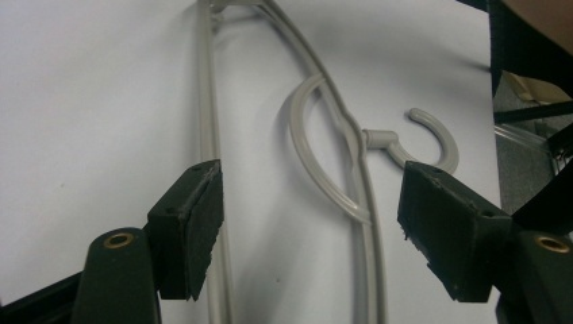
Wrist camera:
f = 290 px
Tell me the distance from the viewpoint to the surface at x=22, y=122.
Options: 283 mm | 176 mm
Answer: 176 mm
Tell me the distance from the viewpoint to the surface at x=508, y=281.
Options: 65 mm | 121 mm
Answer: 65 mm
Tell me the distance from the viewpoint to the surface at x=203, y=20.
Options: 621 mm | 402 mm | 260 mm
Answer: 260 mm
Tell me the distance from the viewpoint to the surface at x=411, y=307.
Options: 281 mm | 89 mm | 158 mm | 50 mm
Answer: 158 mm
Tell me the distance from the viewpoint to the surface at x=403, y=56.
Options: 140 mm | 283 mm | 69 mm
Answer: 283 mm
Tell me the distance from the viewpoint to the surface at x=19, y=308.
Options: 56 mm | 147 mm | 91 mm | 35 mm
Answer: 56 mm
